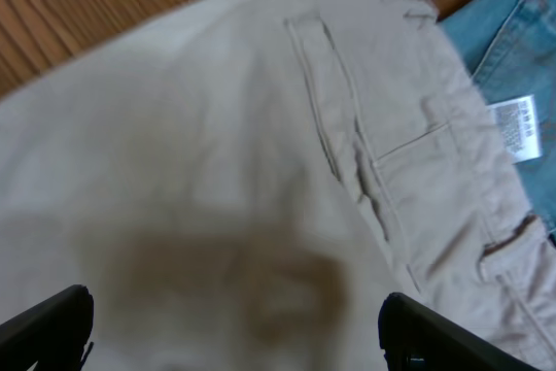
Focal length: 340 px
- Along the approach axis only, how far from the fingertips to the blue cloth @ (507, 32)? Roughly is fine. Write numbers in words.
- seven inches
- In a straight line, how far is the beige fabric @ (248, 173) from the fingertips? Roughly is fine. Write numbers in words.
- two inches
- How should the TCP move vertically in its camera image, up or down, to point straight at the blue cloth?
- up
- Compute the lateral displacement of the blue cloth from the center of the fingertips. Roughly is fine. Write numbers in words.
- right by seven inches
